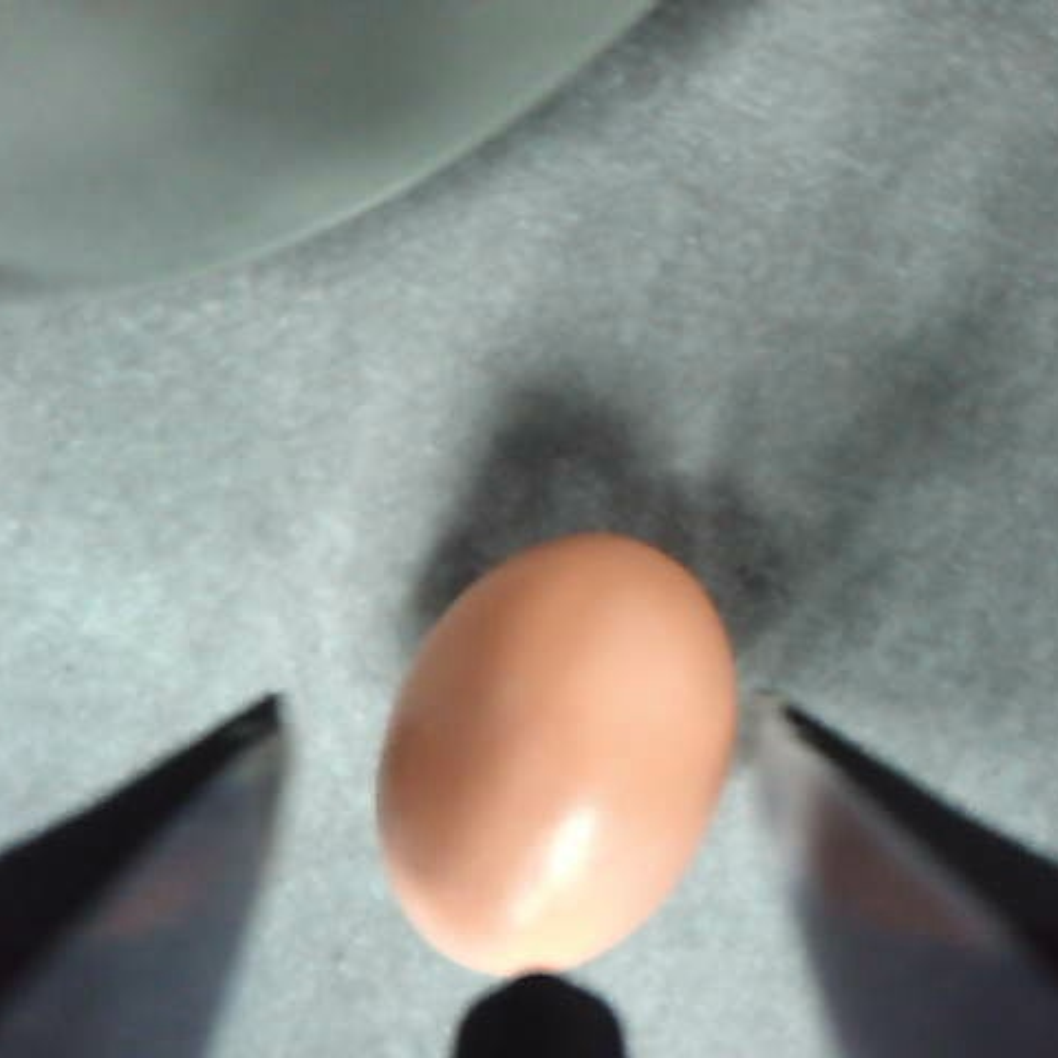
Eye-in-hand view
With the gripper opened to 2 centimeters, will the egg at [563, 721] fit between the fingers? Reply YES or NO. NO
